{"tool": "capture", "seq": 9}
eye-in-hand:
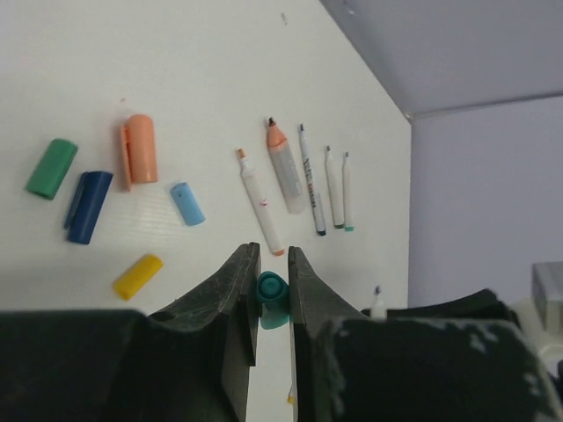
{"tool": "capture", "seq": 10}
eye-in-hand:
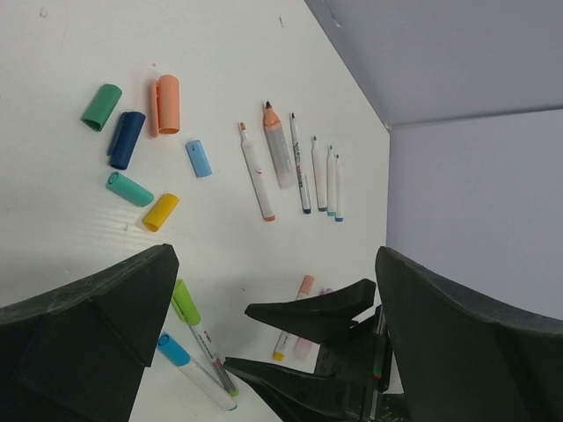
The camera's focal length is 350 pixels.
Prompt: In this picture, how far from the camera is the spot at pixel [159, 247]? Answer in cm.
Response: 13.6

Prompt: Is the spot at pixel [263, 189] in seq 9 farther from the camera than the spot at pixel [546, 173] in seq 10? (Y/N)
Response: N

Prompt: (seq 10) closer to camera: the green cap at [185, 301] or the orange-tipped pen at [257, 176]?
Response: green cap

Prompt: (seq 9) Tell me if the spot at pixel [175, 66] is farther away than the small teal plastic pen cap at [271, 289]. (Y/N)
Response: Y

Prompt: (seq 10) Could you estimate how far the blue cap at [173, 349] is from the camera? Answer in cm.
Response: 26.3

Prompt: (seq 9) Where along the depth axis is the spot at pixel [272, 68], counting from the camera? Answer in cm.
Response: 34.4

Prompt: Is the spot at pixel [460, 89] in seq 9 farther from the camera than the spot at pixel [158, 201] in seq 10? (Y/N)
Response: Y

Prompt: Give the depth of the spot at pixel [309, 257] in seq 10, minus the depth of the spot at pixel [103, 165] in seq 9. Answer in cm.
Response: 29.1

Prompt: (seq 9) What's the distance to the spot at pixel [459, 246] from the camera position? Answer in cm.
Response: 79.6

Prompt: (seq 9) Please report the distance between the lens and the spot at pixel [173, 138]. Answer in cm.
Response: 24.1

